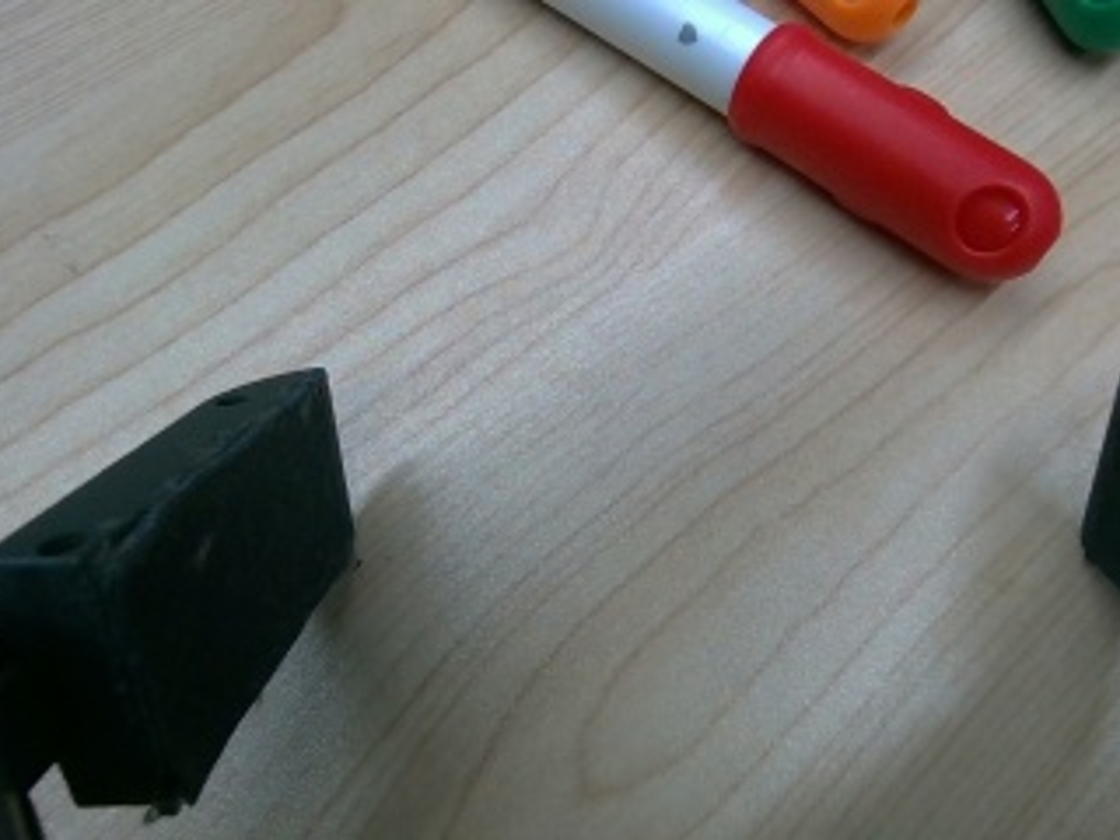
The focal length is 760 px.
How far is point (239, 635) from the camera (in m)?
0.063
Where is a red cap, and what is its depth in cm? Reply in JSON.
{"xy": [883, 148], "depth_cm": 10.0}
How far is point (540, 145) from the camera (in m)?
0.118
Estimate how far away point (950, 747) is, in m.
0.086
